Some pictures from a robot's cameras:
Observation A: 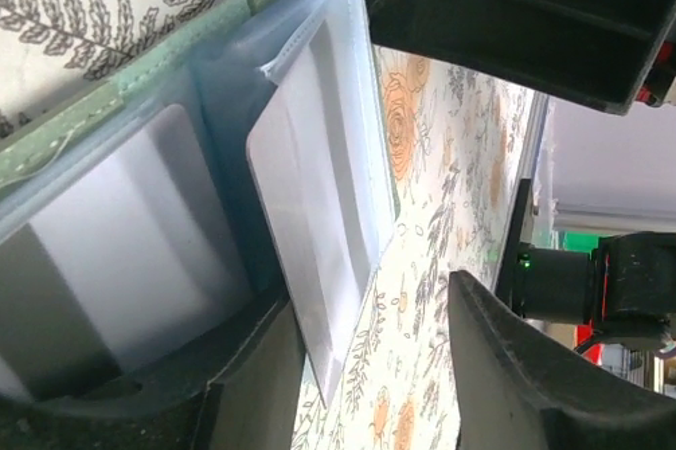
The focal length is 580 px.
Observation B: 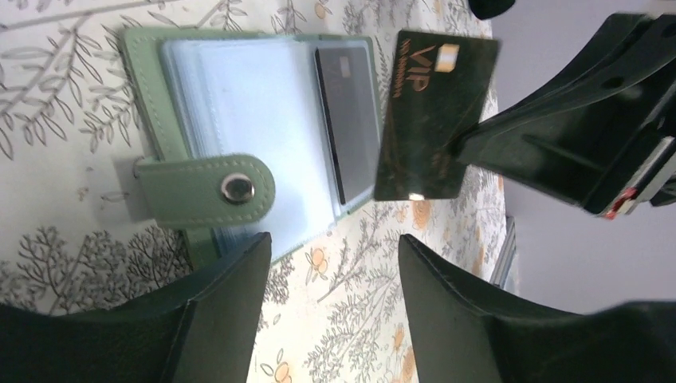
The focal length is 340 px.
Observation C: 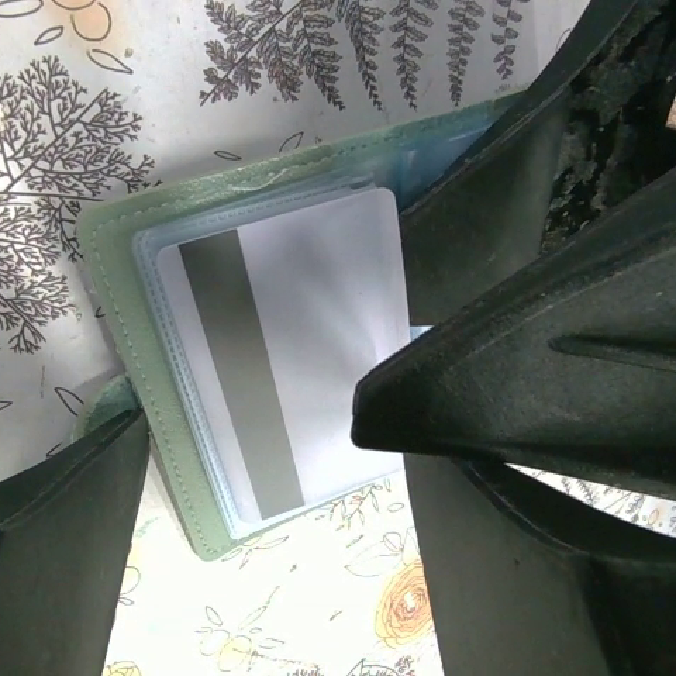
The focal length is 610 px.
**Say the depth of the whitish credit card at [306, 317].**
6 inches.

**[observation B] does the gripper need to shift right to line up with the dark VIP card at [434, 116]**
Yep.

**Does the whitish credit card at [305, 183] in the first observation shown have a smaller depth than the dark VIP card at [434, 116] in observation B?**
Yep.

